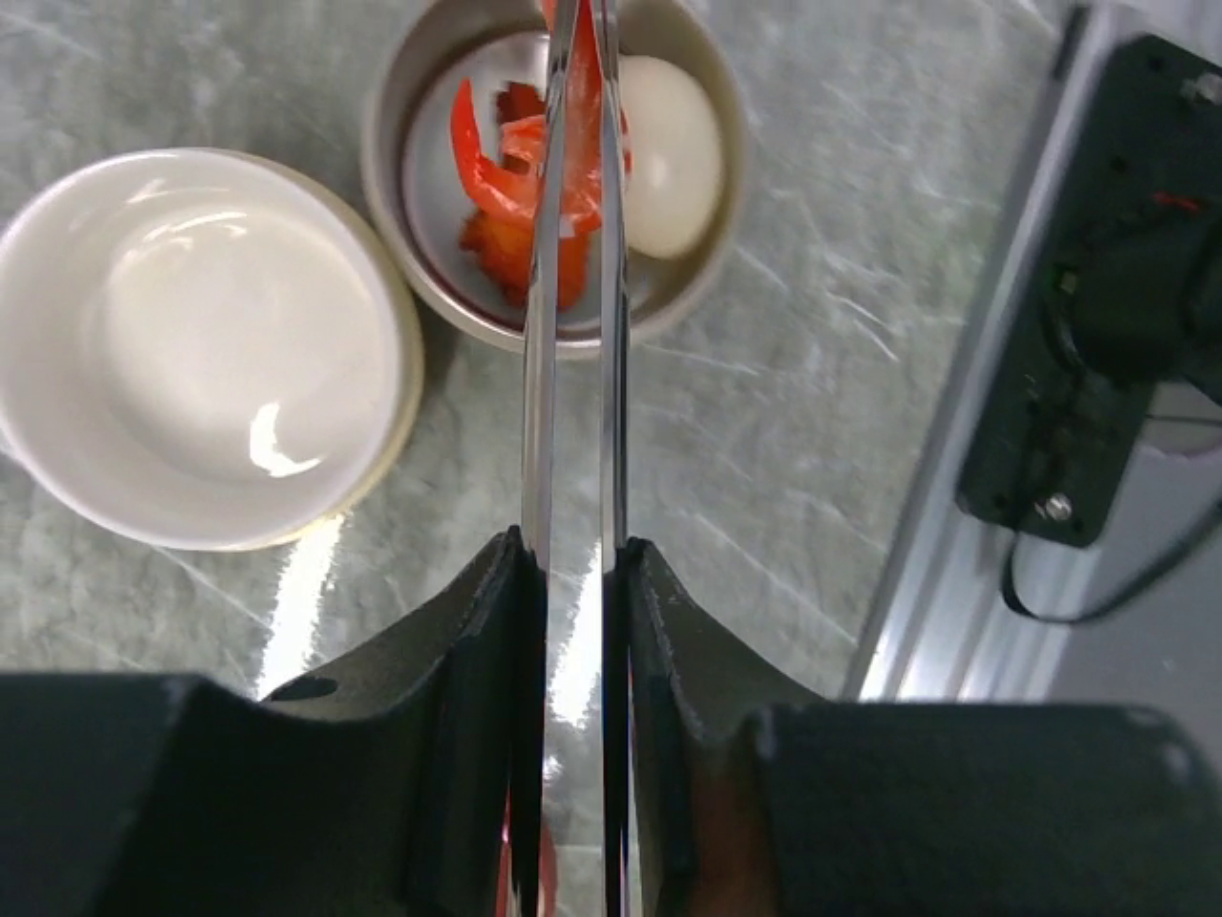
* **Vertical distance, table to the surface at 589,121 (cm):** 11
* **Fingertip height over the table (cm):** 13
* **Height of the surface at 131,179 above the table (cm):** 5
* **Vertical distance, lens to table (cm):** 28
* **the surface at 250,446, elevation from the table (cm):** 2
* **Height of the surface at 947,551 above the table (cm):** 0
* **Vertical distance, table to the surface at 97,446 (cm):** 4
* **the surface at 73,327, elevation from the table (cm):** 3
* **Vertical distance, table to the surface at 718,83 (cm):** 5
